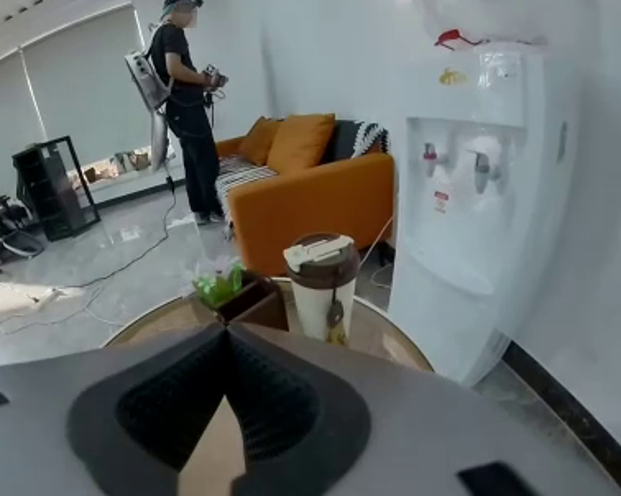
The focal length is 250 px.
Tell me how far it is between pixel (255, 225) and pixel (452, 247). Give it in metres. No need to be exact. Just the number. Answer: 0.62
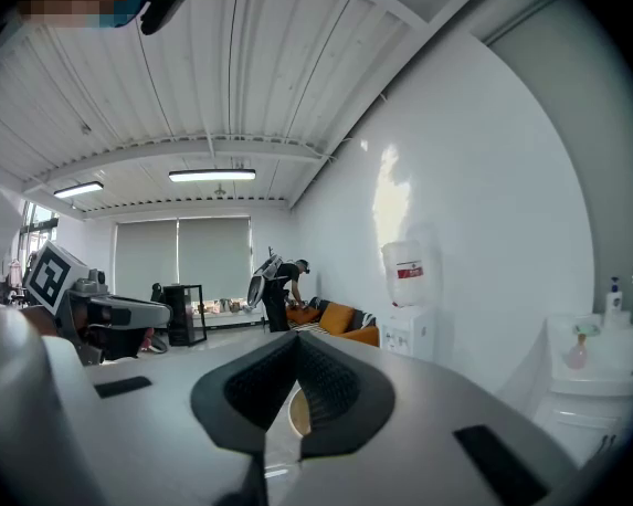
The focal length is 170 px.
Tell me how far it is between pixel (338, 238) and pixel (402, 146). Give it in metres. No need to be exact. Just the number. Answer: 1.37
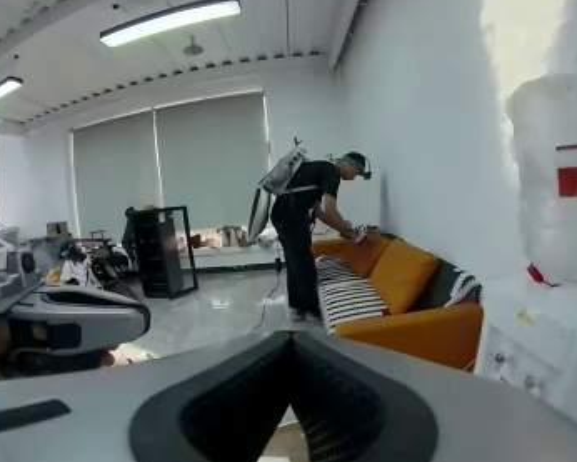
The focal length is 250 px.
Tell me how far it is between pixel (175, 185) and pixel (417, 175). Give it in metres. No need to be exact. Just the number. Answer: 3.28
